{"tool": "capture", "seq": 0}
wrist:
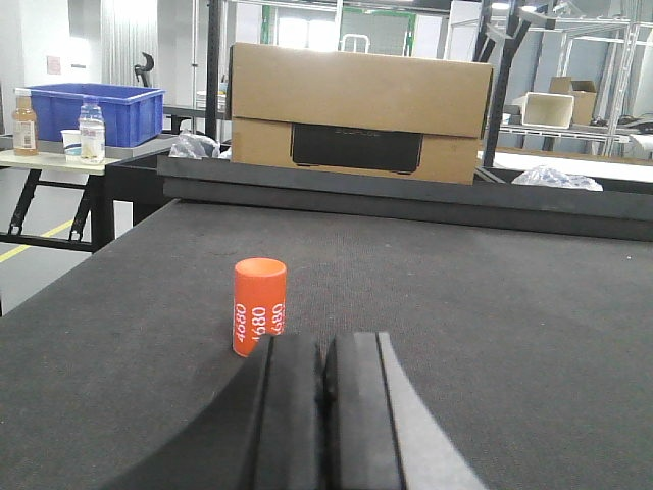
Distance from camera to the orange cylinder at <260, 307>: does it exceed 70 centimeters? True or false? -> False.
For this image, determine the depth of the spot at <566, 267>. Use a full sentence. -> The spot at <566, 267> appears at a camera distance of 76.7 centimeters.
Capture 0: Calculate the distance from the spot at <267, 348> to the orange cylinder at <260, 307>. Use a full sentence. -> Going straight from the spot at <267, 348> to the orange cylinder at <260, 307> covers 33.6 centimeters.
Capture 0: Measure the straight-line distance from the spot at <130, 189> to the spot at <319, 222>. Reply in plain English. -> Straight-line distance, the spot at <130, 189> to the spot at <319, 222>: 70.2 centimeters.
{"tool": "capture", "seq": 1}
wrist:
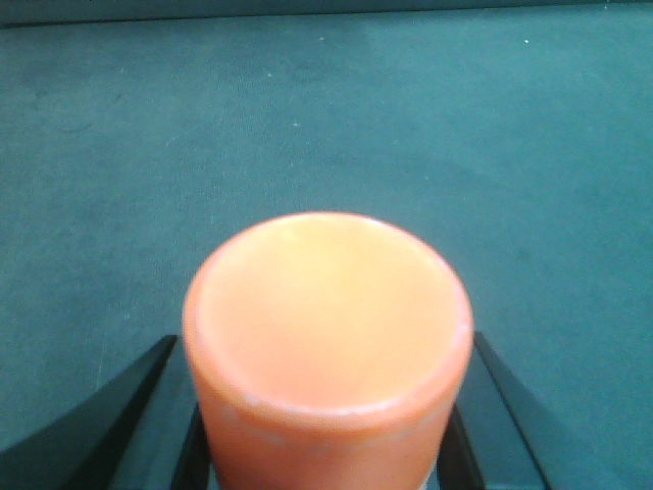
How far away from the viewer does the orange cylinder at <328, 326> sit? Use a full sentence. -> Looking through the camera, the orange cylinder at <328, 326> is about 8.1 centimeters away.
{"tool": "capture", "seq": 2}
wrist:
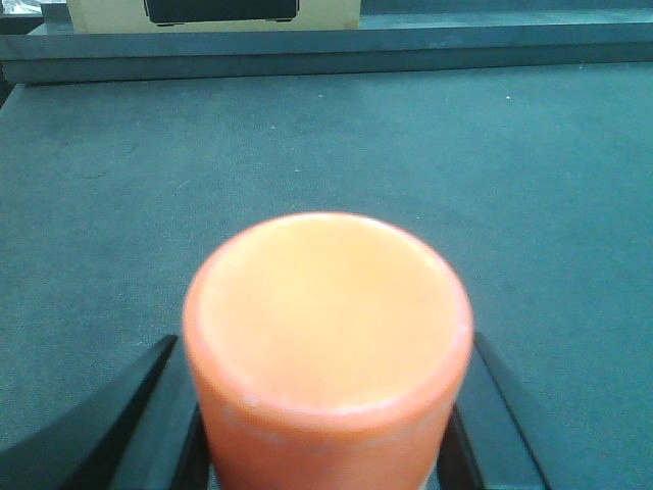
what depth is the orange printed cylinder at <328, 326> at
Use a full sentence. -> Relative to the camera, the orange printed cylinder at <328, 326> sits at a depth of 8.3 centimeters.
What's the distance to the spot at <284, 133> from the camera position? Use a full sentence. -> Along the camera's viewing axis, the spot at <284, 133> is 74.4 centimeters out.
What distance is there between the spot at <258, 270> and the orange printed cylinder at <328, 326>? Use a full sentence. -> The distance separating the spot at <258, 270> and the orange printed cylinder at <328, 326> is roughly 1.8 centimeters.
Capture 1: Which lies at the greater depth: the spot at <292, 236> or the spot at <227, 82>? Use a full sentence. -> In terms of distance to the camera, between the spot at <292, 236> and the spot at <227, 82> the larger belongs to the spot at <227, 82>.
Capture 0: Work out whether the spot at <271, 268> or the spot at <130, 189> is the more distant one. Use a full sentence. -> Comparing the spot at <130, 189> and the spot at <271, 268>, the more distant object is the spot at <130, 189>.
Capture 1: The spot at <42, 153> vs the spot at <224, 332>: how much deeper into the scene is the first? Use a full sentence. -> Measured from the camera, the spot at <42, 153> sits behind the spot at <224, 332> by 52.1 centimeters.
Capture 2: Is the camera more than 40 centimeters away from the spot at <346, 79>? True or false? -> True.
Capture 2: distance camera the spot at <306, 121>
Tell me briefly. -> The spot at <306, 121> is at a depth of 77.3 centimeters.
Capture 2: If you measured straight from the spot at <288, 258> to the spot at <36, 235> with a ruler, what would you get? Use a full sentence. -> From the spot at <288, 258> to the spot at <36, 235> it is 56.3 centimeters.
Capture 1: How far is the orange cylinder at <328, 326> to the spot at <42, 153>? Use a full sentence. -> The distance separating the orange cylinder at <328, 326> and the spot at <42, 153> is roughly 61.9 centimeters.
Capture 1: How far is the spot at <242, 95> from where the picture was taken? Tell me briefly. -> The scene depth at the spot at <242, 95> is 68.7 centimeters.
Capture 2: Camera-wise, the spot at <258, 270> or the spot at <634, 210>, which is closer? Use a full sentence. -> Of the spot at <258, 270> and the spot at <634, 210>, the shallower in depth is the spot at <258, 270>.
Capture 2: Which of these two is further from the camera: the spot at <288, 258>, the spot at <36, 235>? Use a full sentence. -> In terms of distance to the camera, between the spot at <288, 258> and the spot at <36, 235> the larger belongs to the spot at <36, 235>.
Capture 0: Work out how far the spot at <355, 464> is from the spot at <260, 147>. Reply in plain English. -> Straight-line distance, the spot at <355, 464> to the spot at <260, 147>: 89.9 centimeters.
